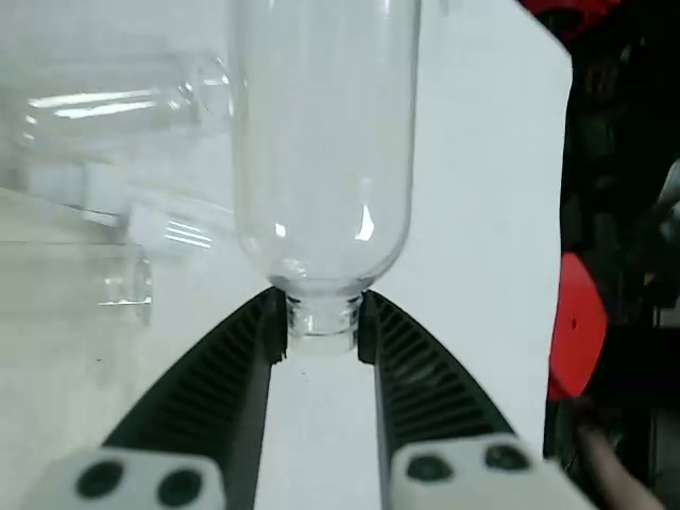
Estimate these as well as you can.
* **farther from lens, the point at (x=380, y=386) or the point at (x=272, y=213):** The point at (x=272, y=213)
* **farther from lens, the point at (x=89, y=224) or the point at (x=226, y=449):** The point at (x=89, y=224)
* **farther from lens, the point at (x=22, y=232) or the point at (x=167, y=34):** The point at (x=167, y=34)
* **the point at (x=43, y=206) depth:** 22.2 centimeters
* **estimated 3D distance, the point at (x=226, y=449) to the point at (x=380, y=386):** 3.4 centimeters
